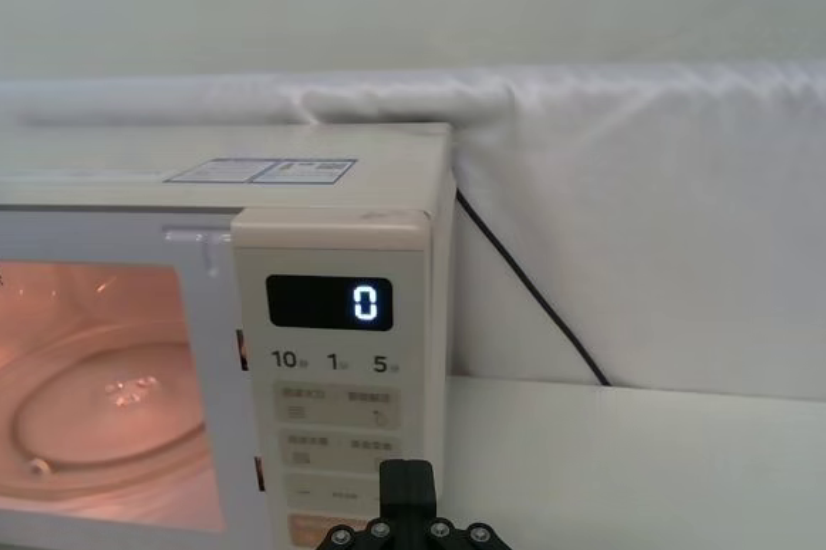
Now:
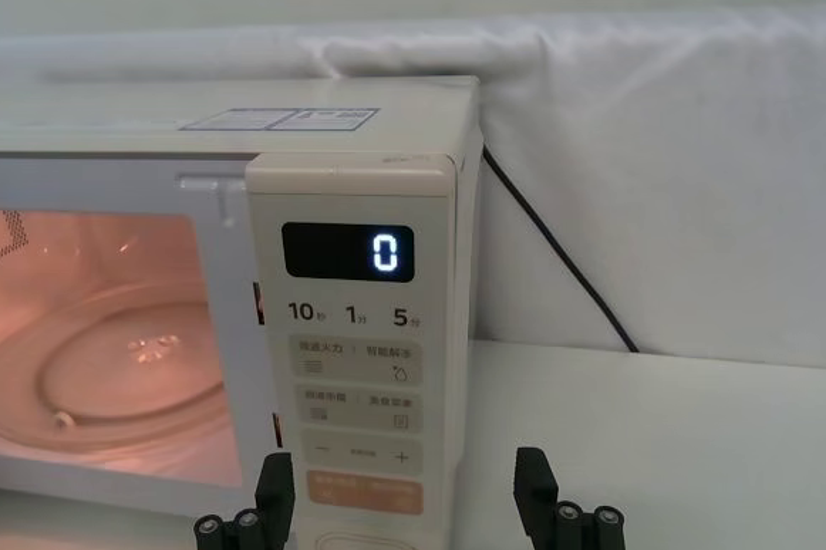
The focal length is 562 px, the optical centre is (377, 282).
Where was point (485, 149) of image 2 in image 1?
[458, 192]
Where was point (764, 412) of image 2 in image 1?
[730, 443]
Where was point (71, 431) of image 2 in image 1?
[47, 478]
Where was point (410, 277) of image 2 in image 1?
[388, 326]
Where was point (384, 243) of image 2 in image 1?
[364, 294]
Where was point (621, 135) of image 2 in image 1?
[587, 179]
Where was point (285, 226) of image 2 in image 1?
[269, 278]
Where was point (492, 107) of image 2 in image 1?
[464, 151]
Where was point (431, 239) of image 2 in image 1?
[409, 291]
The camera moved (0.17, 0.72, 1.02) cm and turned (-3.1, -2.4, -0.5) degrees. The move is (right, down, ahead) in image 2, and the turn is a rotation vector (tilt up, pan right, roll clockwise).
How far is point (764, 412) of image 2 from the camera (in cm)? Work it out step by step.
Same point in image 1: (730, 443)
Lens distortion: small
With the camera's turn undone = (730, 443) rotated by (3.1, 2.4, 0.5) degrees = (757, 418)
Disparity in x = 757 - 764 = -7 px, too small to triangulate
Depth by eye ≈ 45.3 cm
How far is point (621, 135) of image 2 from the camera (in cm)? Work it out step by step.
Same point in image 1: (587, 179)
Lens distortion: small
With the camera's turn undone = (587, 179) rotated by (3.1, 2.4, 0.5) degrees = (618, 147)
Disparity in y = 147 - 135 = 12 px
Pixels from centre = 147 - 282 = -135 px
Depth = (focal length * move down - pixels from centre * move ahead) / disparity = (562 * 0.72 - (-135) * 1.02) / 12 = (404.64 - (-137.7)) / 12 = 542.34 / 12 = 45.2 cm
